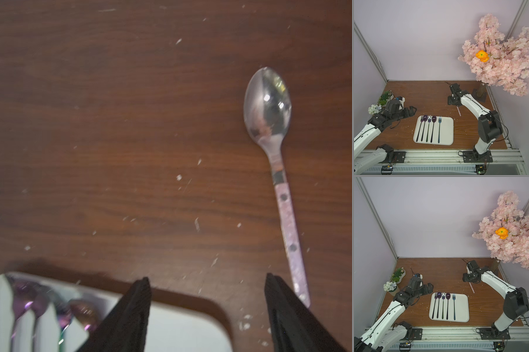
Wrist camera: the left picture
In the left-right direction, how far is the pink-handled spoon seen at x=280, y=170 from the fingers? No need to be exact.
8 cm to the right
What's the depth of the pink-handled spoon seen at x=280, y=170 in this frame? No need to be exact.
18 cm
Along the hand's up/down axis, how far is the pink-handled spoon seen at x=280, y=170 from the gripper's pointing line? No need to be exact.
1 cm up
